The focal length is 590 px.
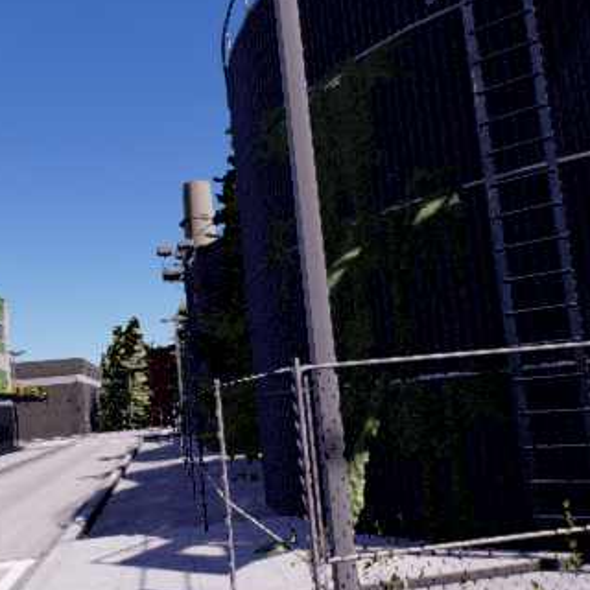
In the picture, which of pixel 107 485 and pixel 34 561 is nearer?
pixel 34 561

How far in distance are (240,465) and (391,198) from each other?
1786 centimetres

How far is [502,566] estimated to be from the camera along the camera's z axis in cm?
858

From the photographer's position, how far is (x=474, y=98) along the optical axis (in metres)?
10.0

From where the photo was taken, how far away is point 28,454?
49562 millimetres

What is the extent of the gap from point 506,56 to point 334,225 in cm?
399

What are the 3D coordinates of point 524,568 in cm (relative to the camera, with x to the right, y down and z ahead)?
(330, 402, 865)

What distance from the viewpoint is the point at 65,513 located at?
1721 cm

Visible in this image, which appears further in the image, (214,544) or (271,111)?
(271,111)

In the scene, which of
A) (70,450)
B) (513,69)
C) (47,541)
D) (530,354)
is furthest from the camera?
(70,450)

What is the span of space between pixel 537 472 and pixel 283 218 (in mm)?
7386

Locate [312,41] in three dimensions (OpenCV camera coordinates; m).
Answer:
(0.28, -5.20, 12.85)

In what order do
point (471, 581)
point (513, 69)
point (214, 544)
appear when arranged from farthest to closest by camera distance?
1. point (214, 544)
2. point (513, 69)
3. point (471, 581)

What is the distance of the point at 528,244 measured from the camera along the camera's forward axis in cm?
945

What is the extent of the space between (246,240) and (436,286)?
23.0ft

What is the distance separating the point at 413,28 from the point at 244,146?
5784 mm

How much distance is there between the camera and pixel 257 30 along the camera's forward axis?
1469 cm

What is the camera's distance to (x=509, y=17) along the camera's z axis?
9980 millimetres

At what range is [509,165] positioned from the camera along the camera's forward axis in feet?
33.0

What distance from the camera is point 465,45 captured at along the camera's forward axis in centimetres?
1066

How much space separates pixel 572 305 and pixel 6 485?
26.0m

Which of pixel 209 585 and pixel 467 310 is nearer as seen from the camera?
pixel 209 585

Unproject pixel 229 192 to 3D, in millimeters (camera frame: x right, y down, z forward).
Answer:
(-2942, -4296, 25697)
